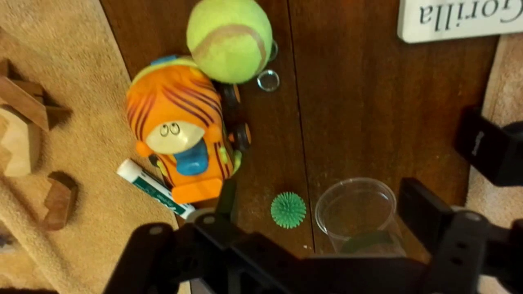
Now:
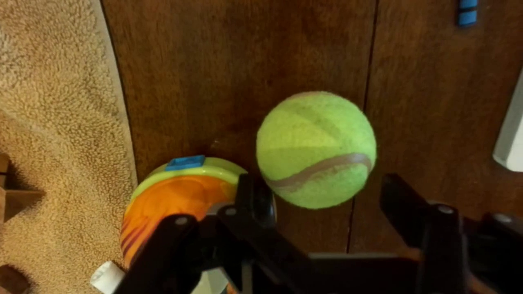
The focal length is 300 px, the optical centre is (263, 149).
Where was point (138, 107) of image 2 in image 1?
[122, 33]
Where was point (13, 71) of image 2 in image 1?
[30, 15]
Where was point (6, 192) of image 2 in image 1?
[45, 107]
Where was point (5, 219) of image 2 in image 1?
[49, 128]
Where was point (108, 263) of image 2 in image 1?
[127, 160]
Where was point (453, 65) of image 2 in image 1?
out of view
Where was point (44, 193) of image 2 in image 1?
[71, 111]
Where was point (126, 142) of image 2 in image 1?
[119, 62]
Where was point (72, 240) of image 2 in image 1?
[99, 145]
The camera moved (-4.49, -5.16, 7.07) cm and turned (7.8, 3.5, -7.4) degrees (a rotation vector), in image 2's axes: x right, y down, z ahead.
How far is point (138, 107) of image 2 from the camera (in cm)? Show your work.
Match in image 1: (122, 33)
Lens distortion: small
Corrected for the turn = (122, 33) rotated by (-7.8, -3.5, 7.4) degrees = (120, 57)
Shift in y = 57 − 107 = -50 px
Pixels from centre = 57 − 149 = -92 px
Depth = (focal length × move down − pixels from centre × move ahead) / shift = (300 × (-5.16) − (-92) × 7.07) / (-50) = (-1548 − (-650.44)) / (-50) = -897.56 / (-50) = 18.0 cm
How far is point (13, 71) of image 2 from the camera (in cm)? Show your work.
Match in image 1: (30, 15)
Lens distortion: small
Corrected for the turn = (30, 15) rotated by (-7.8, -3.5, 7.4) degrees = (31, 27)
Shift in y = 27 − 71 = -44 px
Pixels from centre = 27 − 149 = -122 px
Depth = (focal length × move down − pixels from centre × move ahead) / shift = (300 × (-5.16) − (-122) × 7.07) / (-44) = (-1548 − (-862.54)) / (-44) = -685.46 / (-44) = 15.6 cm
